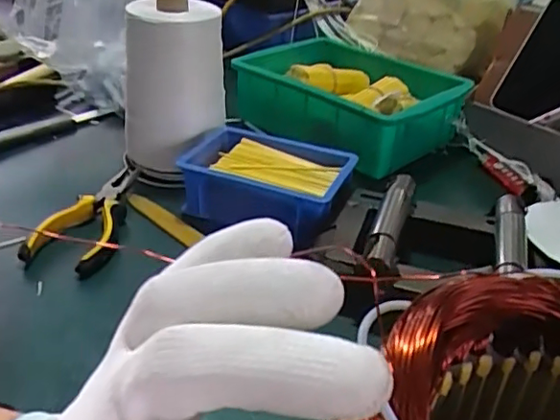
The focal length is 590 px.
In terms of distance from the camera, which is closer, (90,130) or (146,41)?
(146,41)

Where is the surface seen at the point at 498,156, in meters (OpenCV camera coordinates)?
(0.240, -0.059, 0.652)

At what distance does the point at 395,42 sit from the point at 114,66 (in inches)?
15.90

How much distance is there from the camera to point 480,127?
27.47 inches

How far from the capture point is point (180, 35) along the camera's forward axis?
552mm

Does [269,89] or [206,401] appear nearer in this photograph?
[206,401]

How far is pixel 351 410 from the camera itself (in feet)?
0.421

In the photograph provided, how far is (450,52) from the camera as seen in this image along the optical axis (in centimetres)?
76.9

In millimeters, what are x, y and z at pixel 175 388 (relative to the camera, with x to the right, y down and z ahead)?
(-25, 43, 144)

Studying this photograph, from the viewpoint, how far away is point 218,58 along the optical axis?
56.5 cm

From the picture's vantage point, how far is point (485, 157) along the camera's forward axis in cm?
65.9

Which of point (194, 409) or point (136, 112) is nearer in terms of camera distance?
point (194, 409)

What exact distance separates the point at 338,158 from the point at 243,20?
35.9cm

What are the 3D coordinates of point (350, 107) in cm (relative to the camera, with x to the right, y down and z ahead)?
(7.2, -10.4, 60.6)

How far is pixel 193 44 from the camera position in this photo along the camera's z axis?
0.558m

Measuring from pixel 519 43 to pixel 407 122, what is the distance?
191 mm

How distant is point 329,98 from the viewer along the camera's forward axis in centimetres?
62.3

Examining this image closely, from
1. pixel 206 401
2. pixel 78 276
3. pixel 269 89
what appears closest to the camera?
pixel 206 401

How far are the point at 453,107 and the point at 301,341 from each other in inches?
23.08

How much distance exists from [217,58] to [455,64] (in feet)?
1.185

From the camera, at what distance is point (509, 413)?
225 mm

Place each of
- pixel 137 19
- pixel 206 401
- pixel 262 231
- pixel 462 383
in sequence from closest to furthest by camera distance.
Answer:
1. pixel 206 401
2. pixel 262 231
3. pixel 462 383
4. pixel 137 19

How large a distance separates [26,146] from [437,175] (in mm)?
446
